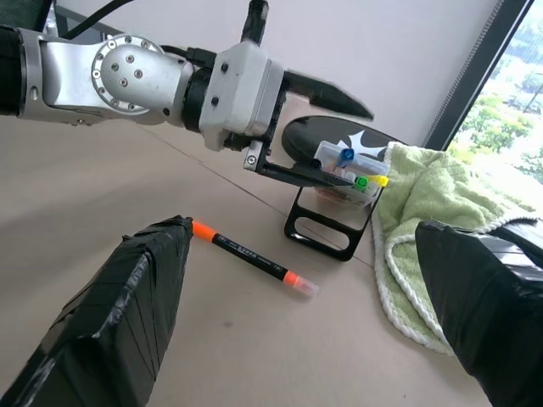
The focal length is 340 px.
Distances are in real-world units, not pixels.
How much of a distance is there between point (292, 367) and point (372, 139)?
424mm

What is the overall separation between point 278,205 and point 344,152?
0.399 ft

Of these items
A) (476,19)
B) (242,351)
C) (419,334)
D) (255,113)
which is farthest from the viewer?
(476,19)

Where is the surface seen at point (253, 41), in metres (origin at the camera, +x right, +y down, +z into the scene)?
(-0.009, -0.101, 0.211)

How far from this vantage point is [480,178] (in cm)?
46.7

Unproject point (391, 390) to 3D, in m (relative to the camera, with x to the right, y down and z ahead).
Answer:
(0.093, 0.140, 0.247)

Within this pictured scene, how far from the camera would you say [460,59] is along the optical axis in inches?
26.58

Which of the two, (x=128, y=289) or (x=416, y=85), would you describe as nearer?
(x=128, y=289)

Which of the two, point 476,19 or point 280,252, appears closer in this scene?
point 280,252

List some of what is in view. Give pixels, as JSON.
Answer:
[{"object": "holder", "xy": [349, 179]}]

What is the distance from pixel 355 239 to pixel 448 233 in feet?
0.883

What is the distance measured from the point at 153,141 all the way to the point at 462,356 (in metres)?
0.452

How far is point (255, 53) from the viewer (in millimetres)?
199

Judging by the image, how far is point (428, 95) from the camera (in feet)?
2.362

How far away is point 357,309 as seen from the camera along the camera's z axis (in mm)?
306

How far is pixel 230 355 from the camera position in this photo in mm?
241

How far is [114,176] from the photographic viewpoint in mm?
377

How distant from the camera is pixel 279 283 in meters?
0.310
